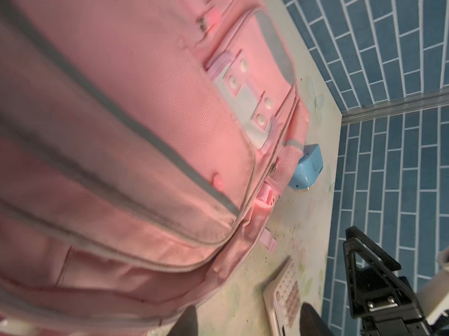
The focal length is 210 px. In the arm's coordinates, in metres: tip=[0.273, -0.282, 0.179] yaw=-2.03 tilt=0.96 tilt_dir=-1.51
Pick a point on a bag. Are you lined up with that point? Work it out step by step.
Bag: pixel (136, 116)
Going straight down, the gripper lands at: (140, 261)
Gap right in the picture ~ -0.004 m
Gap up in the picture ~ 0.100 m
Picture right, in the arm's axes = (cos(yaw), sin(yaw)) = (cos(-2.03), sin(-2.03)) = (-0.443, -0.896)
Picture up, in the arm's axes = (-sin(yaw), cos(yaw)) = (0.896, -0.443)
Move = gap right * picture right + gap up * picture up = -0.004 * (-0.443, -0.896) + 0.100 * (0.896, -0.443) = (0.091, -0.041) m
New position = tip + move = (0.273, -0.282) + (0.091, -0.041) = (0.364, -0.323) m
Length of the move = sqrt(0.091**2 + (-0.041)**2) = 0.100 m
Lined up (within 0.02 m)? 0.100 >= 0.02, so no
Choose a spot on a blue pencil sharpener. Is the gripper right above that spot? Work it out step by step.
Blue pencil sharpener: pixel (309, 167)
Going straight down, the gripper lands at: (140, 261)
Gap right in the picture ~ 0.316 m
Gap up in the picture ~ 0.084 m
Picture right, in the arm's axes = (cos(yaw), sin(yaw)) = (cos(-2.03), sin(-2.03)) = (-0.443, -0.896)
Picture up, in the arm's axes = (-sin(yaw), cos(yaw)) = (0.896, -0.443)
Move = gap right * picture right + gap up * picture up = 0.316 * (-0.443, -0.896) + 0.084 * (0.896, -0.443) = (-0.065, -0.320) m
New position = tip + move = (0.273, -0.282) + (-0.065, -0.320) = (0.208, -0.602) m
Length of the move = sqrt((-0.065)**2 + (-0.320)**2) = 0.327 m
Lined up (within 0.02 m)? 0.327 >= 0.02, so no
